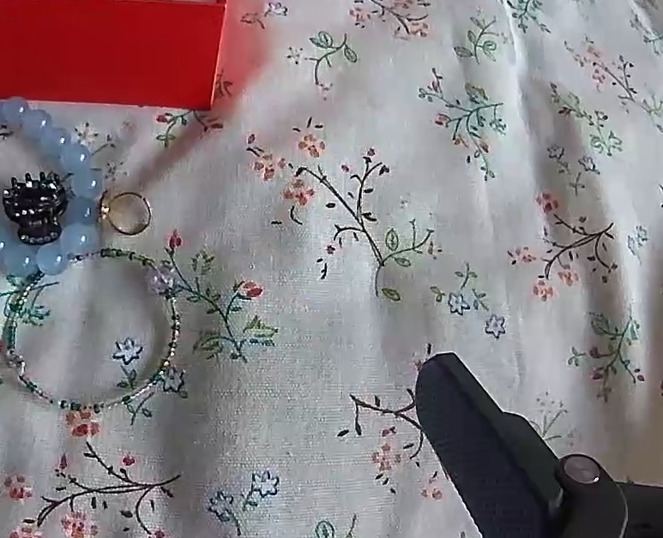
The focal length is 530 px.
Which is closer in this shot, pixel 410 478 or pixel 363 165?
pixel 410 478

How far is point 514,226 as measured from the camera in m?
0.224

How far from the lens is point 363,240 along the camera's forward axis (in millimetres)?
203

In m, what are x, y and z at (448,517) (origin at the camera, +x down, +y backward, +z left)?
(0.090, -0.176, -0.047)

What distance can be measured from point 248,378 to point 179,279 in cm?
4.3

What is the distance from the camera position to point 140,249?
0.181 meters

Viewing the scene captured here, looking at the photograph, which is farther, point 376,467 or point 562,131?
point 562,131

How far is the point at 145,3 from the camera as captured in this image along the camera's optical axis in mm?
146

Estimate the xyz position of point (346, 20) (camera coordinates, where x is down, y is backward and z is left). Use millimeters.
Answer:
(-118, -235, -11)

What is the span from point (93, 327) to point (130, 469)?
2.02 inches

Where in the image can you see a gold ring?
(125,215)

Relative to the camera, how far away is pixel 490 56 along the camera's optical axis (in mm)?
254

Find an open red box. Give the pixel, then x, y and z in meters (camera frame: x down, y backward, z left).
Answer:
(18,50), at (-0.079, -0.154, 0.111)

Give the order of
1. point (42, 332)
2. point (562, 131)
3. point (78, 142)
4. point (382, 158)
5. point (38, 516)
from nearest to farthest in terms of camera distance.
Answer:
1. point (38, 516)
2. point (42, 332)
3. point (78, 142)
4. point (382, 158)
5. point (562, 131)

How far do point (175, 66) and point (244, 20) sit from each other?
0.196 feet

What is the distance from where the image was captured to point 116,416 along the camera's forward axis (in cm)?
16.1

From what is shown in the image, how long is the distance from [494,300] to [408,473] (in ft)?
0.249

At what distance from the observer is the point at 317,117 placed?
211 mm

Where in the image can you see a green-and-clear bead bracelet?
[169, 349]

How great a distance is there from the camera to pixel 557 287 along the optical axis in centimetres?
21.9
